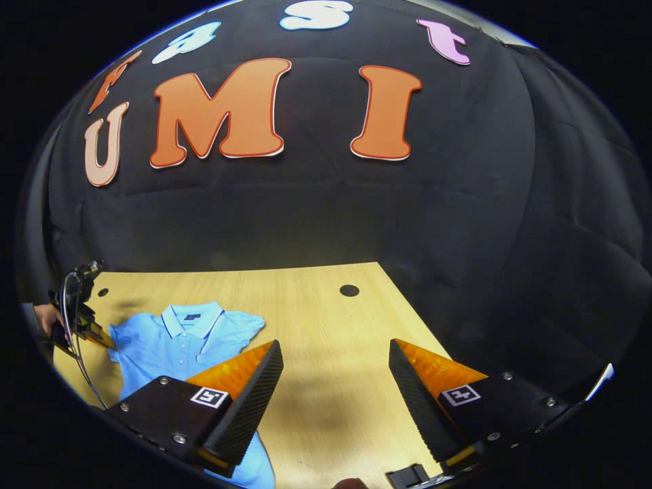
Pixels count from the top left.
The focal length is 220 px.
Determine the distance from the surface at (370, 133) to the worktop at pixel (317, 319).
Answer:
49.5 centimeters.
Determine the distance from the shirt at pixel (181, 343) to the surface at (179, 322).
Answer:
6.6 centimeters.
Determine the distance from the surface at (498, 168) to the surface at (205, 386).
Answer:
72.5 centimeters.
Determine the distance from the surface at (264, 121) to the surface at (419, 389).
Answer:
54.0 centimeters.
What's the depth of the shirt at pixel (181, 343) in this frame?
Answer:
33.1 centimeters.
